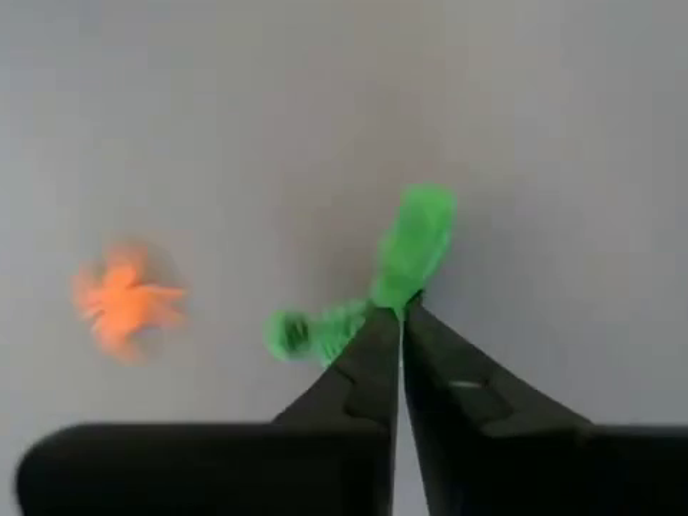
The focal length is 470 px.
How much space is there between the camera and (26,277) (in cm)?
14.1

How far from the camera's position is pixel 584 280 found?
4.24 inches

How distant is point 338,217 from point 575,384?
7.0 centimetres

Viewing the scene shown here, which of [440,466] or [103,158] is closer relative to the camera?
[440,466]

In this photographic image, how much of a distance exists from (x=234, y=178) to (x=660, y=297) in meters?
0.108

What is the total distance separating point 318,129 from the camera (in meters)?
0.122

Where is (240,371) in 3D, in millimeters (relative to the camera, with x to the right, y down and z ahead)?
(-28, 31, 126)

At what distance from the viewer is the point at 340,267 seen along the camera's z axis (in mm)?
121

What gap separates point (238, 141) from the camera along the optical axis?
5.00 inches

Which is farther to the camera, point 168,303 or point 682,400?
point 168,303

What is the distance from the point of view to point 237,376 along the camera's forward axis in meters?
0.126

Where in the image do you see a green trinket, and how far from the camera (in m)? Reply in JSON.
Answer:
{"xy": [400, 273], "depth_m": 0.118}

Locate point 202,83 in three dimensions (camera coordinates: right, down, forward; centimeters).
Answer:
(-3.9, -4.8, 13.0)

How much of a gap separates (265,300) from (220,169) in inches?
1.49

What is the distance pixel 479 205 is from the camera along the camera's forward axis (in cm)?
11.3

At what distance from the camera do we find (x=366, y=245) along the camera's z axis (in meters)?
0.120

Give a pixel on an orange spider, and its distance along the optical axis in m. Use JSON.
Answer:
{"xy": [122, 300], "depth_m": 0.136}

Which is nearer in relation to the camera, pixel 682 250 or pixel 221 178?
pixel 682 250

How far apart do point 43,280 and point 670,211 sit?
168 millimetres
